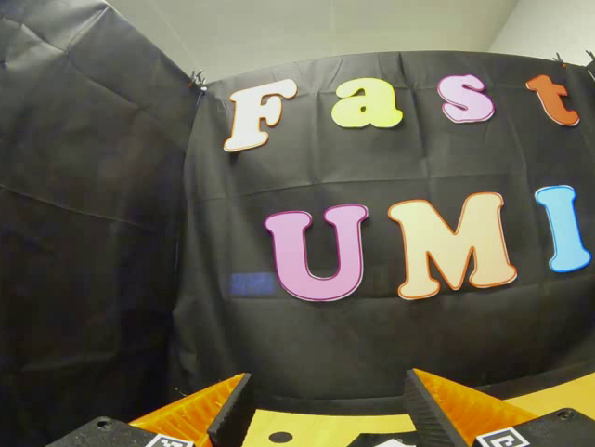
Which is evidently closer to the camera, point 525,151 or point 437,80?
point 525,151

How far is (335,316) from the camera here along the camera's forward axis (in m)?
0.756

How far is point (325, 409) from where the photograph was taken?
70.3 cm

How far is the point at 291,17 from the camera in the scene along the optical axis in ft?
5.292

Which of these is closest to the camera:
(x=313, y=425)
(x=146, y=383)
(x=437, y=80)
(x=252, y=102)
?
(x=313, y=425)

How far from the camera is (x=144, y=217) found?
0.793 meters

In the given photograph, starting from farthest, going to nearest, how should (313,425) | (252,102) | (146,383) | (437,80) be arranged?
(252,102), (437,80), (146,383), (313,425)

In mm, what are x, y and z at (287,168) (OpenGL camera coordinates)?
(-34, 196, -912)

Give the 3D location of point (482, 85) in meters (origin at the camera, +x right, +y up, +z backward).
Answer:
(0.600, 0.540, -0.739)

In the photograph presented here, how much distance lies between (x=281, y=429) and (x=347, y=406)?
0.263 m

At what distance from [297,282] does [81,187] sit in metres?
0.642

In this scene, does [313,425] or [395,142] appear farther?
[395,142]

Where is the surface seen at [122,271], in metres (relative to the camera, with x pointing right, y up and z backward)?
(-0.468, -0.138, -0.670)

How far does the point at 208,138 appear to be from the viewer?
3.509 feet

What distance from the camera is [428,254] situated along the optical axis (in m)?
0.704

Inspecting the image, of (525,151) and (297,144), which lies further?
(297,144)

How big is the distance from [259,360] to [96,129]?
0.873 meters

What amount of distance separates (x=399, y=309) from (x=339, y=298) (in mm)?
166

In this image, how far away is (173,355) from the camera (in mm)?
807

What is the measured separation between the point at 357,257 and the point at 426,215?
0.227 m

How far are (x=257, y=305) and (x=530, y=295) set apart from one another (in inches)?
30.98

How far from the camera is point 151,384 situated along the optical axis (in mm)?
666

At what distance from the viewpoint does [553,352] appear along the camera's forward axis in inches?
19.92
